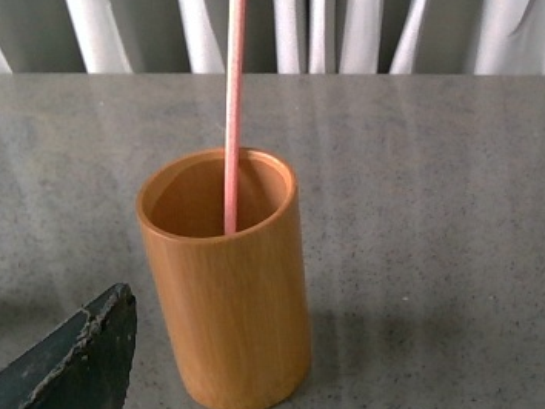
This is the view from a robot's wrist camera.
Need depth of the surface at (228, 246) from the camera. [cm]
I'd estimate 28.4 cm.
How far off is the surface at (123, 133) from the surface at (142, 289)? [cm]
They're about 22.9 cm apart.
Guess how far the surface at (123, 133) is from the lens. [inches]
It's roughly 24.7 in from the lens.
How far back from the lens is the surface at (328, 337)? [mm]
That's 397 mm.
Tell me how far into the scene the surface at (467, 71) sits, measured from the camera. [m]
I'd estimate 0.696 m.
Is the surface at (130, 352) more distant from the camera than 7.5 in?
no
